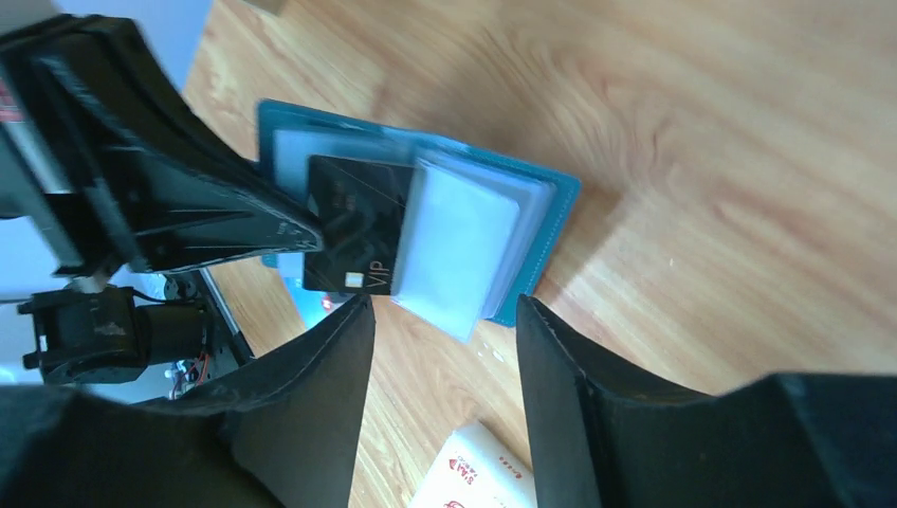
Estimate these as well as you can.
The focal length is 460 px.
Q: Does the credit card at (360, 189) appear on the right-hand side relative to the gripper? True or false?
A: false
